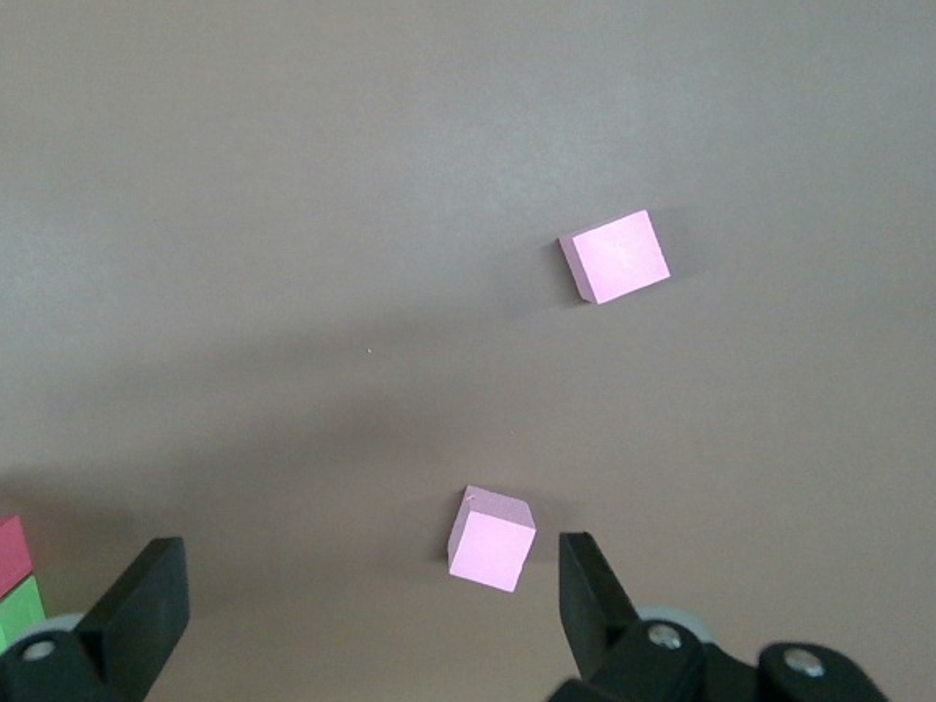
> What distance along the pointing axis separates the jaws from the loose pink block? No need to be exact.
~0.36 m.
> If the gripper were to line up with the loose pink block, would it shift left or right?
Right.
